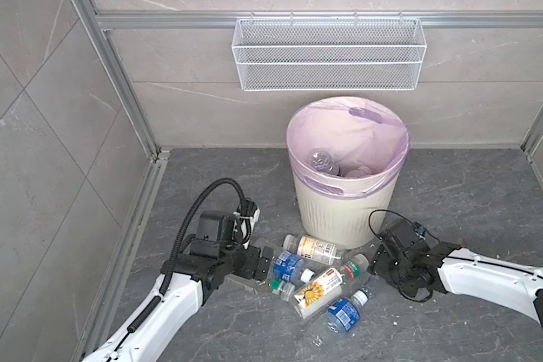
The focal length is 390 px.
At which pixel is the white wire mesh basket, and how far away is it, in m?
(367, 59), 0.898 m
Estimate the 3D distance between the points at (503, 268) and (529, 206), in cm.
61.9
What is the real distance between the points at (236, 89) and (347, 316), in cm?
58.3
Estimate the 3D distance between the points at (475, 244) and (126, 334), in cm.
83.7
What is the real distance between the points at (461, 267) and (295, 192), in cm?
44.4
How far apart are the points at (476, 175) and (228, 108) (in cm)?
75.4
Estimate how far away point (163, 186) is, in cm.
113.9
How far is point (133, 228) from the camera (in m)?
1.09
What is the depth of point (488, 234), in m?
1.04
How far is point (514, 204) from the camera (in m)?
1.10
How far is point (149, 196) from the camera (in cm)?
114.5
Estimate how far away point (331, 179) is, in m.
0.77
